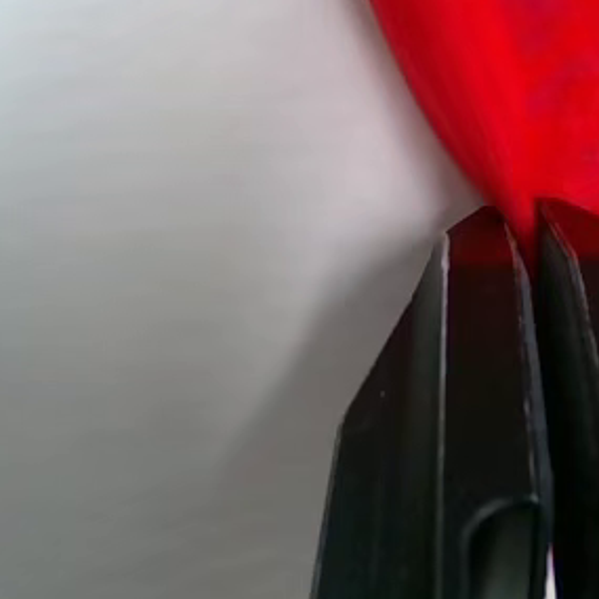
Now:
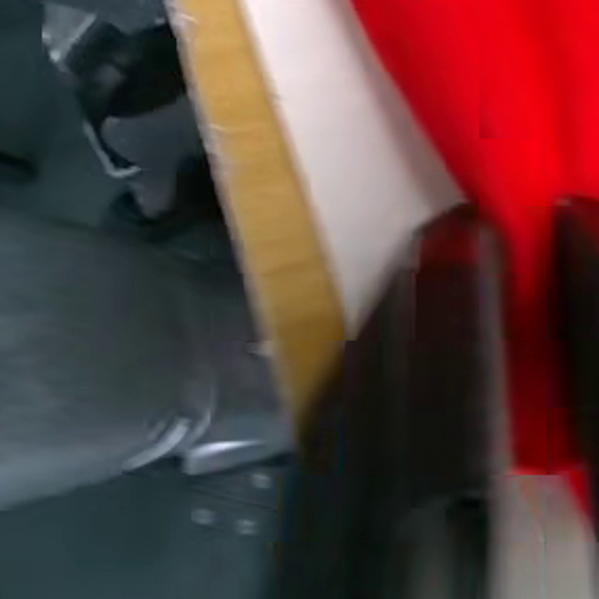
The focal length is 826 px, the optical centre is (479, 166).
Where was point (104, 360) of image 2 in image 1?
out of view
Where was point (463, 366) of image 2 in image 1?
on the gripper
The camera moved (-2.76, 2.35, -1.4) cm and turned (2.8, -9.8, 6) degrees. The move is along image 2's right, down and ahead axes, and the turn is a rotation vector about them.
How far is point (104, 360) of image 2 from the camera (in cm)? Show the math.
Same point in image 1: out of view, so can't triangulate
Estimated depth ≈ 26.8 cm
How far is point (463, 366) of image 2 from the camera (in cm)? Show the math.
Same point in image 1: it moves with the camera, so can't triangulate
Estimated depth ≈ 6.7 cm
